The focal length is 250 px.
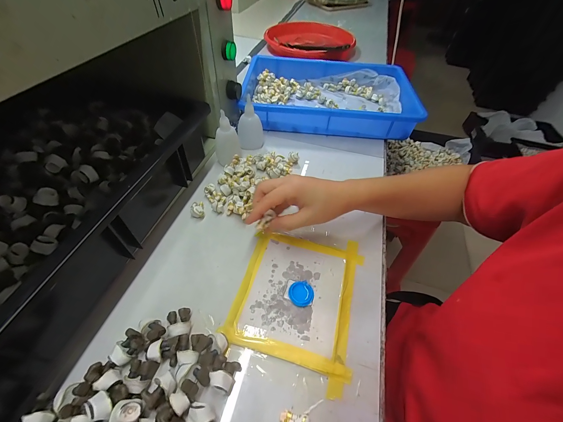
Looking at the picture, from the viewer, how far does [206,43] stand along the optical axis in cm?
36.3

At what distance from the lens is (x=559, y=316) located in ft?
0.58

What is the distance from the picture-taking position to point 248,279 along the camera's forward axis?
31.0cm

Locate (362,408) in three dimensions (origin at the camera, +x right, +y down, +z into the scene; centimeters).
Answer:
(7.7, 19.0, 23.6)

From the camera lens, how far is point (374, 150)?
48.9 centimetres

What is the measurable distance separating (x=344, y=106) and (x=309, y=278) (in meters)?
0.45

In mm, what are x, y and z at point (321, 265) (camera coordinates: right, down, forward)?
(53, 72, 327)

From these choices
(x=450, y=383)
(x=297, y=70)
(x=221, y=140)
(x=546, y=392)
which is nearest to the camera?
(x=546, y=392)

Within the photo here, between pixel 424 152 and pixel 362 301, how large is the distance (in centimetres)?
66.7

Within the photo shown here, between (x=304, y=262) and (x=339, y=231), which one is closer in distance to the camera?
(x=304, y=262)

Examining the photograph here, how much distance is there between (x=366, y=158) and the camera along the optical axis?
18.70 inches

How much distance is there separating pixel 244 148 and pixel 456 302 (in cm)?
39.8

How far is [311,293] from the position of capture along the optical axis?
0.974 ft

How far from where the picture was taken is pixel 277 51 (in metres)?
0.76

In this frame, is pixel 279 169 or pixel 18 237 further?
pixel 279 169

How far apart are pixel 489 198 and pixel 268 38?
74.6cm

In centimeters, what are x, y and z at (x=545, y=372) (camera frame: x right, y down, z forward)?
(17.7, 10.8, 16.5)

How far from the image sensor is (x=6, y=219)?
27.7 centimetres

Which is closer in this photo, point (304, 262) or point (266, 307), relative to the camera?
point (266, 307)

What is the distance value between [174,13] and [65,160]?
0.766 ft

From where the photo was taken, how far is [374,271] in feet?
1.08

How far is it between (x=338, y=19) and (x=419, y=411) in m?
1.47

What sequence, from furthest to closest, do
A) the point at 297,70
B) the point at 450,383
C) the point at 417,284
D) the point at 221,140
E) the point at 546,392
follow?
the point at 417,284, the point at 297,70, the point at 221,140, the point at 450,383, the point at 546,392
